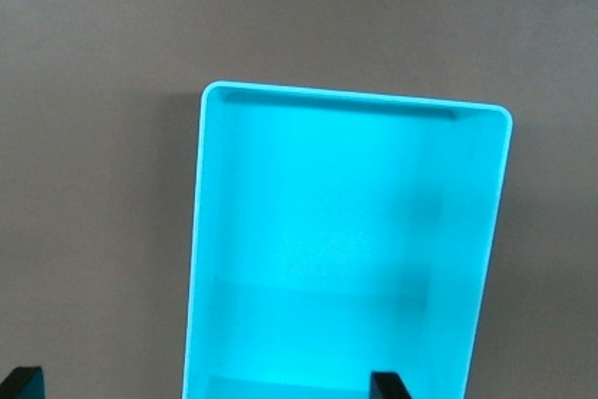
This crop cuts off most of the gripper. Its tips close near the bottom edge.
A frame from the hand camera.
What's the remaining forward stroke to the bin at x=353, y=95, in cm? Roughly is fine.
27 centimetres

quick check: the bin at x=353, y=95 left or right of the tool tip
right

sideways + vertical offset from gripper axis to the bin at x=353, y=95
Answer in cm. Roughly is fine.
right: 9 centimetres and up: 9 centimetres

